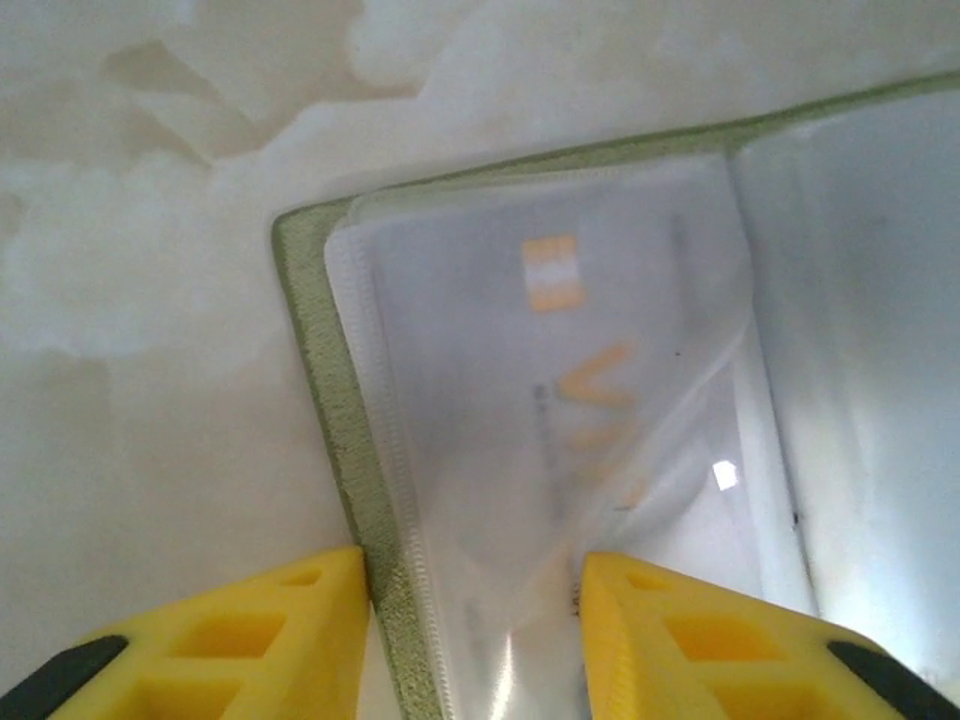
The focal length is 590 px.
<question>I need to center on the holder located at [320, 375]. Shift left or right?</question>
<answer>left</answer>
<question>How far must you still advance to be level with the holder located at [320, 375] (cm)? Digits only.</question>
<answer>1.4</answer>
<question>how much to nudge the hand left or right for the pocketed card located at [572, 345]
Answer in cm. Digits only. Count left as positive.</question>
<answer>-1.6</answer>
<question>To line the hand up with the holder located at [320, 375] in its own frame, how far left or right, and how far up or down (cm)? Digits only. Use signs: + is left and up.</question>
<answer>+2.5, +2.9</answer>
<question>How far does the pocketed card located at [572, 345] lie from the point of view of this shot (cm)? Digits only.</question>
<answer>9.7</answer>
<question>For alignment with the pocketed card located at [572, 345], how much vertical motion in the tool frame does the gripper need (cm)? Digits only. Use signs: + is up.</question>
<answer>+3.2</answer>
